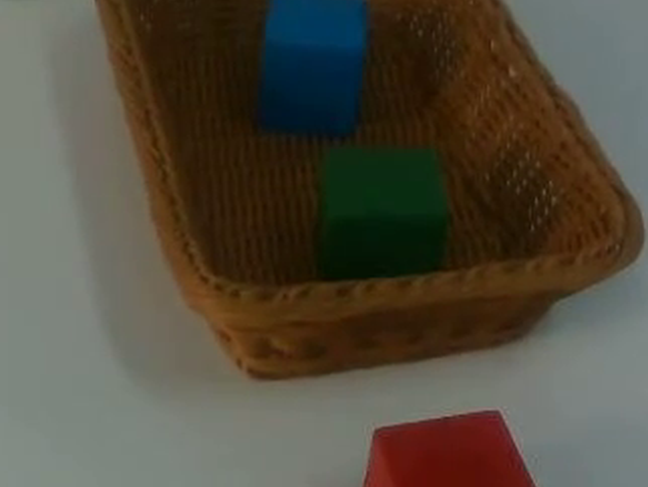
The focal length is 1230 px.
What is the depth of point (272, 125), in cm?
62.7
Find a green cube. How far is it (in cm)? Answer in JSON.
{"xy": [385, 214], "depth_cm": 51.0}
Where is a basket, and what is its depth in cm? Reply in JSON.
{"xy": [546, 224], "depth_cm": 55.1}
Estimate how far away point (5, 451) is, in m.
0.507
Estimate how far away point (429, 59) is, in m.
0.650
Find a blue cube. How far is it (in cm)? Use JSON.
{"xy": [314, 33], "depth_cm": 59.7}
